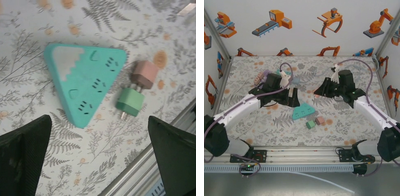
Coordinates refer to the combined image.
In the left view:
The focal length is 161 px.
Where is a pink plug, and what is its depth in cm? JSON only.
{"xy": [145, 73], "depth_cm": 30.5}
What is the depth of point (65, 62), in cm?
22.1
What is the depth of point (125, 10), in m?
0.30
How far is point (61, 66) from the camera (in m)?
0.22
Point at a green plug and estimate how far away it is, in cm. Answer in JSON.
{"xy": [130, 102], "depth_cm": 29.9}
